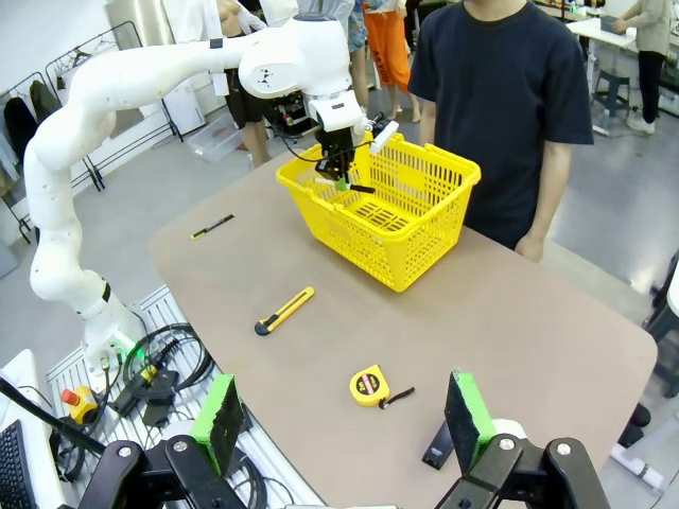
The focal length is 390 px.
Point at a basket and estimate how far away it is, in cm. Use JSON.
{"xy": [347, 222], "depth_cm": 67.2}
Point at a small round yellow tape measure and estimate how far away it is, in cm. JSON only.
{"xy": [368, 387], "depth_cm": 60.0}
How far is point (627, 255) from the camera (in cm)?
179.1
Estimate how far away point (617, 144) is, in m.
2.505
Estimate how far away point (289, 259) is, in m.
0.873
